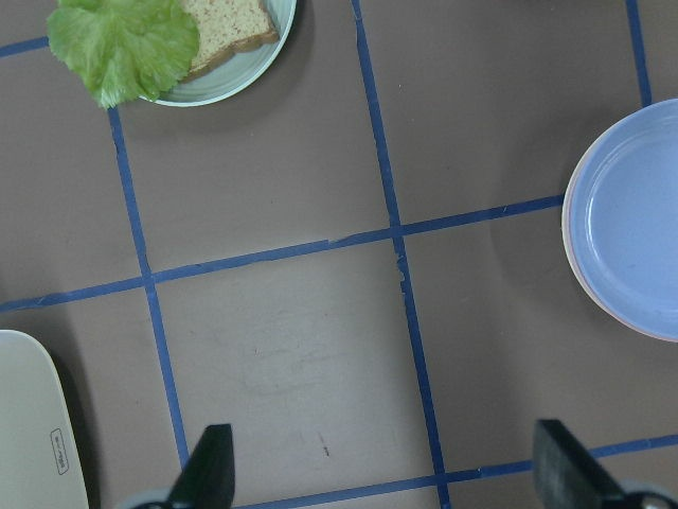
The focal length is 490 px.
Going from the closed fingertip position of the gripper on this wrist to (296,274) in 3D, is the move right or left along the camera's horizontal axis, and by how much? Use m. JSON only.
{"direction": "left", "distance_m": 0.056}

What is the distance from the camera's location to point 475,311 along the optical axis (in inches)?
18.08

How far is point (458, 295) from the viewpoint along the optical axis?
0.459 meters

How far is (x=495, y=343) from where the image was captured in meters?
0.460

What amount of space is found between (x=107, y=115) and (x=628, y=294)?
0.510 meters

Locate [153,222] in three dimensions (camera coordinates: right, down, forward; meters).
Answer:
(-0.180, -0.033, 0.470)

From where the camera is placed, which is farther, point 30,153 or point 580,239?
point 30,153

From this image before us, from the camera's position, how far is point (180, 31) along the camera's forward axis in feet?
1.403

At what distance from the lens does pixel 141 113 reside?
46.5 cm

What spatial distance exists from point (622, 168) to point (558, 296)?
0.127m

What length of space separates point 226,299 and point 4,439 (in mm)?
208

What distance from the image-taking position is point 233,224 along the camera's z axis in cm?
46.6

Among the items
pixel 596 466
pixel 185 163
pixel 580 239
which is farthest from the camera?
pixel 185 163

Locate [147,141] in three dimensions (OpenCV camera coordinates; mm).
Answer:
(-184, -109, 466)

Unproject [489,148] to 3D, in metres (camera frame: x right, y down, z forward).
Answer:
(0.136, -0.099, 0.451)

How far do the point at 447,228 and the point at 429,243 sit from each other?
0.021 meters

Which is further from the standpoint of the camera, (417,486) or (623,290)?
(417,486)

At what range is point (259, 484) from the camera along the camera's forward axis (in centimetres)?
47.7

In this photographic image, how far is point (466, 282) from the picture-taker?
458mm

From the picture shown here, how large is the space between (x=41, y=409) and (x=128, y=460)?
98mm

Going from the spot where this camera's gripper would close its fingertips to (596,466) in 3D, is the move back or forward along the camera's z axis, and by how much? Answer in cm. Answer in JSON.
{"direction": "back", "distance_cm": 4.2}

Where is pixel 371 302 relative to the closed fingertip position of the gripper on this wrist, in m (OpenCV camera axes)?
(0.015, -0.014, 0.303)

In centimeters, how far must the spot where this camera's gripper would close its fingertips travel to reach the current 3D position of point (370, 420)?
32.4

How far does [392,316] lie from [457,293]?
6.4 cm

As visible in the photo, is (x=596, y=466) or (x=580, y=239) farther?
(x=580, y=239)

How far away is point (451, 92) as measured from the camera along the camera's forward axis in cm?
45.0

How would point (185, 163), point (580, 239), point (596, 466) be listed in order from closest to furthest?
point (596, 466), point (580, 239), point (185, 163)
